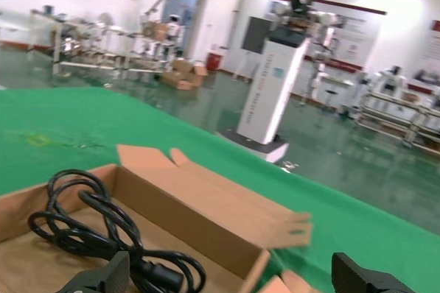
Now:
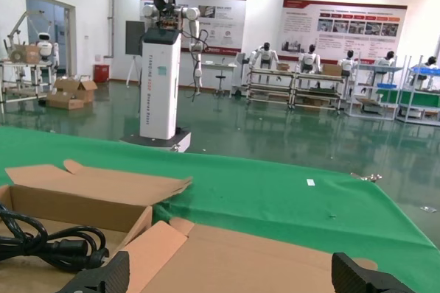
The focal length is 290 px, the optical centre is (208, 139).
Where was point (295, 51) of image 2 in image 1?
[430, 82]
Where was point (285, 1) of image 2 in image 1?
[436, 23]
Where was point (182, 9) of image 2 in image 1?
[317, 13]
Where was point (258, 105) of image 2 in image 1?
[365, 132]
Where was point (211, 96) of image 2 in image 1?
[315, 109]
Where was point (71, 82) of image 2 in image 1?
[186, 65]
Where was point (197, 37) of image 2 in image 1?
[325, 45]
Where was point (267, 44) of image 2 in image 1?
[396, 68]
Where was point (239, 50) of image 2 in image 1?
[360, 68]
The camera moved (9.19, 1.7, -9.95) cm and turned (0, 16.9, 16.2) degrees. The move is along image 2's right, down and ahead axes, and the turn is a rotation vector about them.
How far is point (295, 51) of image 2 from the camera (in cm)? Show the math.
Match in image 1: (430, 82)
Lens distortion: small
With the camera's turn undone = (430, 82) rotated by (0, -16.9, -16.2) degrees = (298, 50)
Shift in x = 298 − 295 = 3 px, too small to triangulate
Depth by eye ≈ 632.7 cm
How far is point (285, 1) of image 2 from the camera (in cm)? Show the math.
Match in image 1: (436, 23)
Lens distortion: small
With the camera's turn undone = (436, 23) rotated by (0, -16.9, -16.2) degrees = (289, 0)
Shift in x = 289 − 285 = 4 px, too small to triangulate
Depth by eye ≈ 615.8 cm
